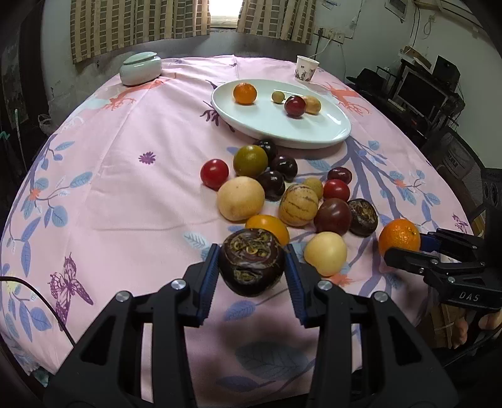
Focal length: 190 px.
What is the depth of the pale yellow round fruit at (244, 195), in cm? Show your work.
True span ≈ 4.5 cm
Edge pixels: (218, 208), (262, 187)
Span in pixels = √((262 - 218)² + (208 - 187)²) = 49 px
Depth = focal length · true span / span in pixels = 190 · 4.5 / 49 = 17.4 cm
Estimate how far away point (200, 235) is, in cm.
17.3
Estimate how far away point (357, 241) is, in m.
0.185
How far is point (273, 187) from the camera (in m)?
0.195
